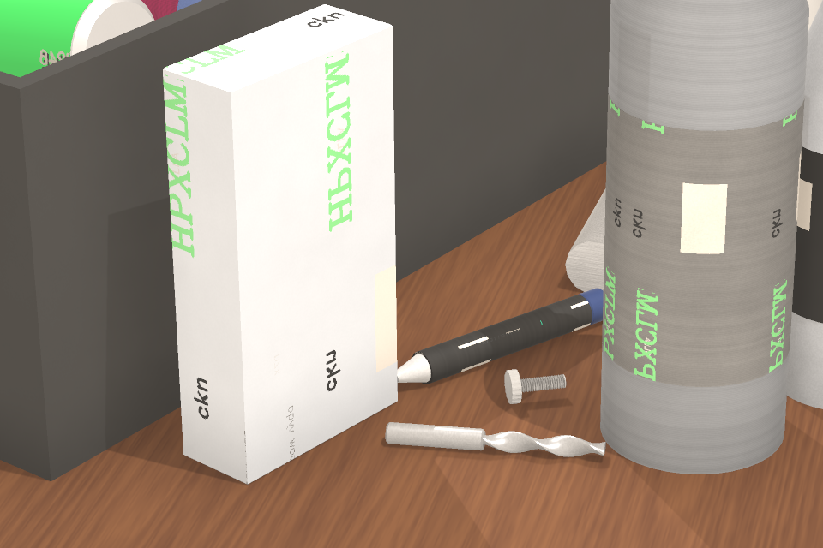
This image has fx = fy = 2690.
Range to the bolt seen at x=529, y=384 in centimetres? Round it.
113
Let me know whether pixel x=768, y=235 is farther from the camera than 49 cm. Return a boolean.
true
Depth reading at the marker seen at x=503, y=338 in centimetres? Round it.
116
